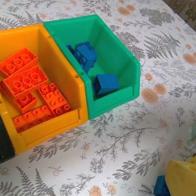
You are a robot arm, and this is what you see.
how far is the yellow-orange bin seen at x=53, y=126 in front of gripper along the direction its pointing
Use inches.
Approx. 5.7 in.
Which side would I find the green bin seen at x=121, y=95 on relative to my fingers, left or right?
The answer is right.
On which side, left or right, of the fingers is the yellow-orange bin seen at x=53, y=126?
Hmm, left.
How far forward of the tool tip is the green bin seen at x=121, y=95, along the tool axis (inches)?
About 8.6 in.
